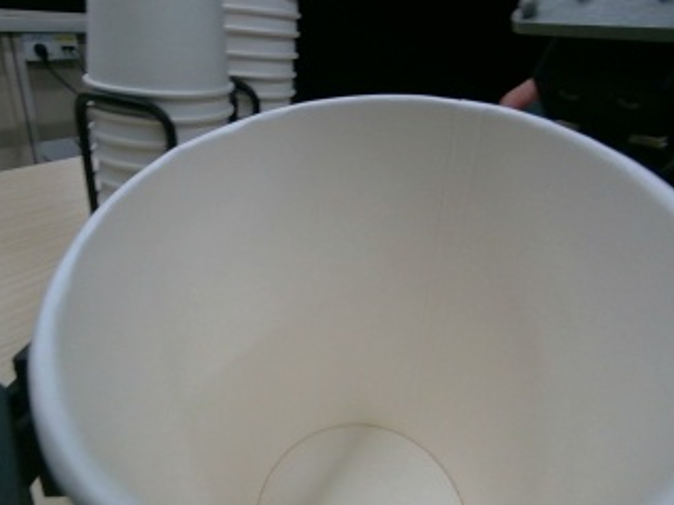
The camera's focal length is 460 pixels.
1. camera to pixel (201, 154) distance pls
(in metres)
0.089 metres.
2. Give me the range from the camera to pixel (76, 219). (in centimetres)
38.5 centimetres.
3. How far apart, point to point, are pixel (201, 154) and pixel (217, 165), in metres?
0.004 metres.
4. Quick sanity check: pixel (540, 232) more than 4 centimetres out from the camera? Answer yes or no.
Yes.
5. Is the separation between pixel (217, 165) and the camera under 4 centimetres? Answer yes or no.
No.
